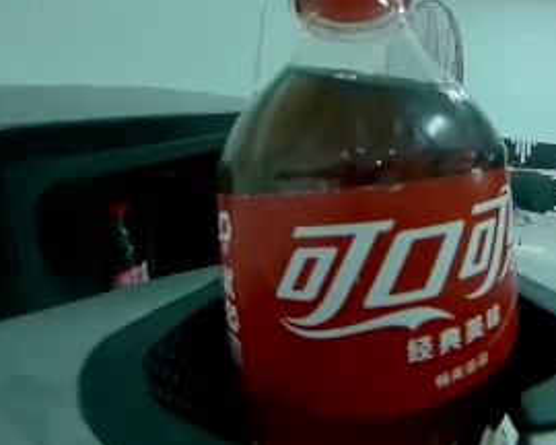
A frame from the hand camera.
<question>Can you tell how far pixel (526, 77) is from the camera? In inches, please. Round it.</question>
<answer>92 inches</answer>
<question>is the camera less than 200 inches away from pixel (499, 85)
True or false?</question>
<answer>true</answer>
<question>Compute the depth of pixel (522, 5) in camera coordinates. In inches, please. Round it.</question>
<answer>79 inches</answer>
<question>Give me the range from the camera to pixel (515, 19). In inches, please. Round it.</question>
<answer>83 inches</answer>
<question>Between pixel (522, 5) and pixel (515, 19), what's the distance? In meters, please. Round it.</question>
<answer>0.19 meters</answer>
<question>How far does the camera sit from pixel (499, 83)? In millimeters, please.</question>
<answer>2498 millimeters</answer>
